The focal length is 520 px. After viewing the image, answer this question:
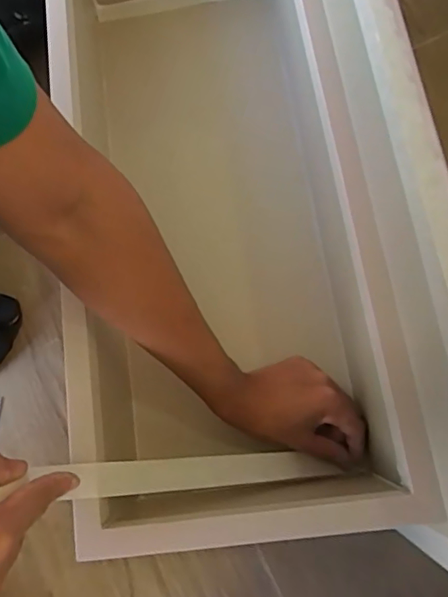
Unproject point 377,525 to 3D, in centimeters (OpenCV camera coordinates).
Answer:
(10.5, 15.6, 39.2)

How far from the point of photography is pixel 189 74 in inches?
26.82

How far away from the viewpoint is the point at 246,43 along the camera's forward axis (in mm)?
658

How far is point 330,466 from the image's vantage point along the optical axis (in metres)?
0.527

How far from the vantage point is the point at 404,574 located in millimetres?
550

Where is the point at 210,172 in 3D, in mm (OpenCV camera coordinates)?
(-22, -171, 675)

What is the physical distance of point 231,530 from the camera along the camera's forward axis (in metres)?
0.395

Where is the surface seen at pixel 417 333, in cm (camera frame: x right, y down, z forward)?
(14.6, 2.3, 41.5)

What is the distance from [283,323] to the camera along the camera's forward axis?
2.142 ft

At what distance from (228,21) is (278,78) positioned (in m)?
0.104

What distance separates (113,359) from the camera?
59.9cm

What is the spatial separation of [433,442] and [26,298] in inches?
17.59

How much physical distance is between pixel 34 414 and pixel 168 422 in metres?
0.153

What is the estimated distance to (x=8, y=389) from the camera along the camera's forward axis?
583 mm

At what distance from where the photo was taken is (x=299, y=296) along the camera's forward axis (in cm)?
65.3

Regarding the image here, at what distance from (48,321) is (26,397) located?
3.43 inches
